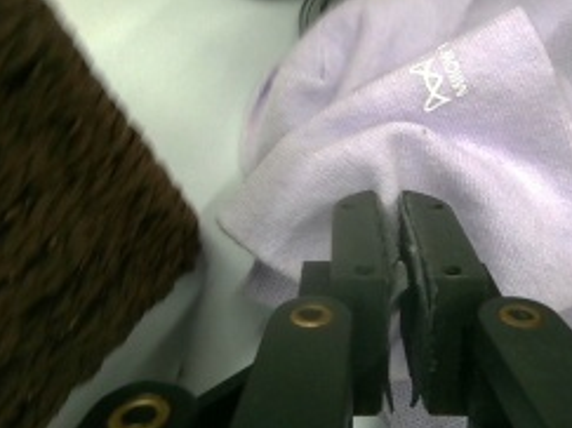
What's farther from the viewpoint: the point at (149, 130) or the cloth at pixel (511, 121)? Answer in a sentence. It's the point at (149, 130).
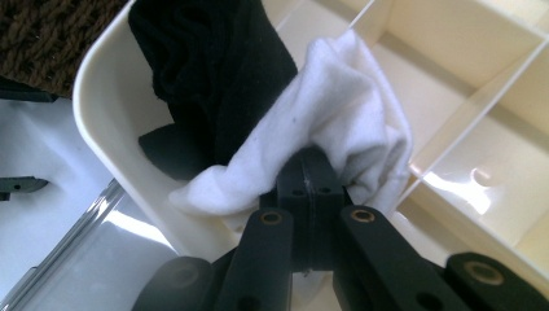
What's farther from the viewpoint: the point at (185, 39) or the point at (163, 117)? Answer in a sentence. It's the point at (163, 117).
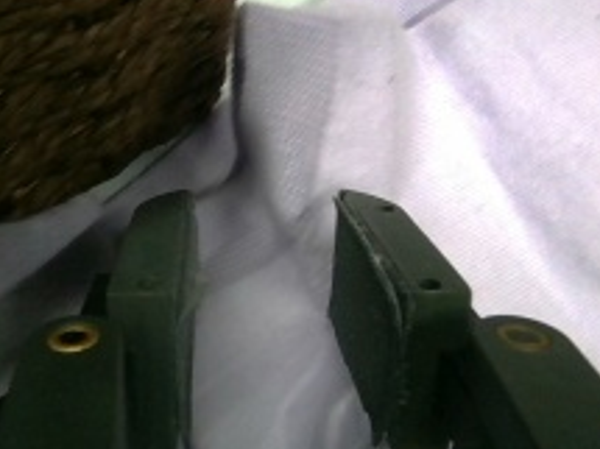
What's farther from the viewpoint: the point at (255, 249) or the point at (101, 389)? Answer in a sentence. It's the point at (255, 249).
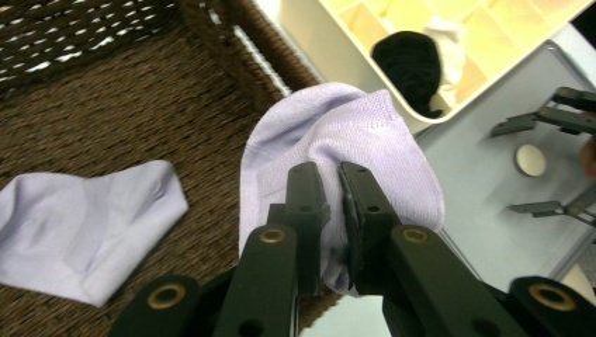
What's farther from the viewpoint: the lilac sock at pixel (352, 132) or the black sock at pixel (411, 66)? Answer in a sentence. It's the black sock.
